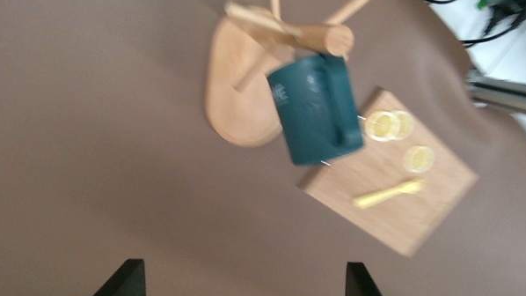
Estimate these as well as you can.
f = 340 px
- Shift the hand to face the teal cup: how much over and up or down, in mm?
- 51 millimeters right and 102 millimeters up
- Compute the distance along the gripper's forward axis from the finger tips to the teal cup. Measure in mm.
- 154 millimeters
